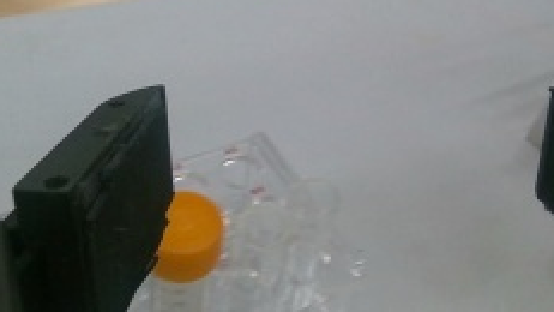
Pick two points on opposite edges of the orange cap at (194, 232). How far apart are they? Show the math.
Physical size ≈ 2.1 cm
Opposite edges: (182, 281), (203, 197)
Size in the image = √((203 - 182)² + (281 - 197)²) = 87 px
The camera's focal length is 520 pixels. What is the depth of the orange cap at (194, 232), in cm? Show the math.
Depth = focal length × physical size / size in the image = 520 × 2.1 / 87 = 12.6 cm
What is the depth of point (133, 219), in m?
0.079
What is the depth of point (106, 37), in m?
0.389
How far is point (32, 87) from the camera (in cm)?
33.5
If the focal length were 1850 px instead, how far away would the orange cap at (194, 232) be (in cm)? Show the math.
Depth = focal length × physical size / size in the image = 1850 × 2.1 / 87 = 44.7 cm
